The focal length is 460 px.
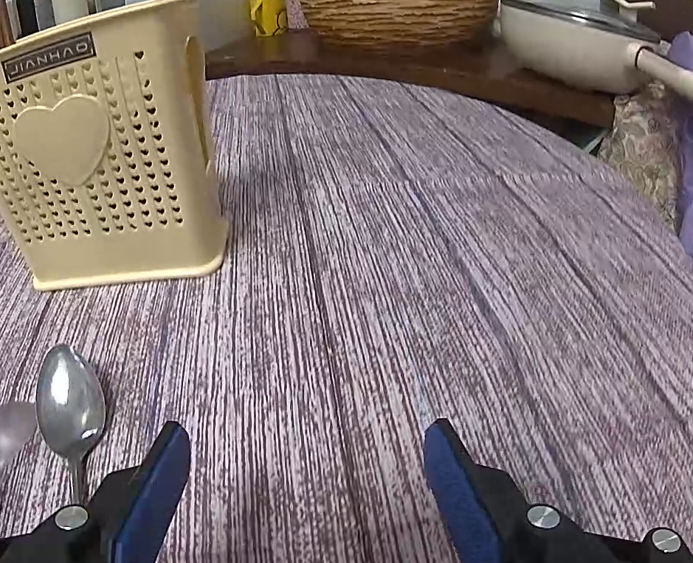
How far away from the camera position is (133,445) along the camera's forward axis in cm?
16.7

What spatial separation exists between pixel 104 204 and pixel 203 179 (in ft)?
0.18

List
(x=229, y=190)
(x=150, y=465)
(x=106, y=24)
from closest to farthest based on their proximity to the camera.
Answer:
(x=150, y=465) → (x=106, y=24) → (x=229, y=190)

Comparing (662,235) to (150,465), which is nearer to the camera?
(150,465)

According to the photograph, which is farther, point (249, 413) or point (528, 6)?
point (528, 6)

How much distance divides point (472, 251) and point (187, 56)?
19.3 centimetres

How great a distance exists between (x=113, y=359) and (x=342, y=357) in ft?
0.38

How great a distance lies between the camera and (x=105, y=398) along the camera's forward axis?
185mm

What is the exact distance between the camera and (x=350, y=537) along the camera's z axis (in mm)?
141

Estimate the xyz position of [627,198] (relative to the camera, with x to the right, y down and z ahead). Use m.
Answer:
(0.241, -0.073, 0.331)

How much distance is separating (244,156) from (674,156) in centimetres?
61.5

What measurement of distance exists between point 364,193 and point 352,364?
156 mm

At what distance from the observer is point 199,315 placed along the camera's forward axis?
0.23m

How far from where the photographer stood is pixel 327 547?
0.14m

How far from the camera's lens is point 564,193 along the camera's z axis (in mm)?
332

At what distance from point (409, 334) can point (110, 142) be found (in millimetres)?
175

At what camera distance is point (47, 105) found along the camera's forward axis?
0.567 feet

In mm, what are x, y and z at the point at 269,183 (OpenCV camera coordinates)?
(-58, -75, 336)

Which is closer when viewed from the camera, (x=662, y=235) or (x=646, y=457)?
(x=646, y=457)

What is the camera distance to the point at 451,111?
47.1 centimetres

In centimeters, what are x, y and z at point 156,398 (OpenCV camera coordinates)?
(-8.5, 5.2, 18.7)

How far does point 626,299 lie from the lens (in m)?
0.23

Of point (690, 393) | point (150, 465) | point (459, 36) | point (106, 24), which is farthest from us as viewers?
point (459, 36)
